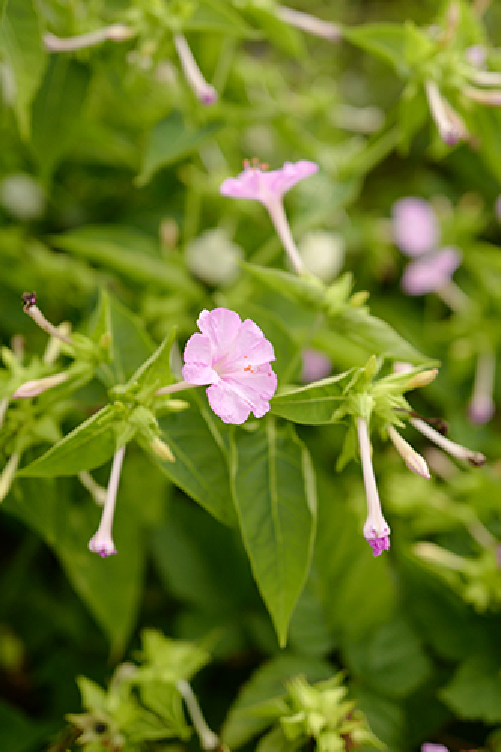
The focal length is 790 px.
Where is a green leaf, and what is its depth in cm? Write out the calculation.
Pixel: (274, 515)
Edges: (265, 421), (283, 644)
Size in pixels = sqrt((283 - 265)^2 + (644 - 421)^2) = 224 px
Actual size ≈ 6.4 cm
Depth = focal length * actual size / size in pixels = 790 * 6.4 / 224 = 22.6 cm
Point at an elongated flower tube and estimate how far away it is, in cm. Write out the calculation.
Pixel: (372, 495)
Edges: (360, 417), (378, 555)
Size in pixels = sqrt((378 - 360)^2 + (555 - 417)^2) = 139 px
Actual size ≈ 3.7 cm
Depth = focal length * actual size / size in pixels = 790 * 3.7 / 139 = 21.0 cm
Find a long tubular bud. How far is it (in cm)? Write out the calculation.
Pixel: (88, 38)
Edges: (44, 45), (134, 32)
Size in pixels = sqrt((134 - 44)^2 + (45 - 32)^2) = 91 px
Actual size ≈ 3.1 cm
Depth = focal length * actual size / size in pixels = 790 * 3.1 / 91 = 26.9 cm
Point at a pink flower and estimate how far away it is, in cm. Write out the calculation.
Pixel: (230, 364)
Edges: (205, 310), (256, 417)
Size in pixels = sqrt((256 - 205)^2 + (417 - 310)^2) = 119 px
Actual size ≈ 3.1 cm
Depth = focal length * actual size / size in pixels = 790 * 3.1 / 119 = 20.6 cm
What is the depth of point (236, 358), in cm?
20.8
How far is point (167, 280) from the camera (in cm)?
30.5
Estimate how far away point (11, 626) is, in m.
0.342
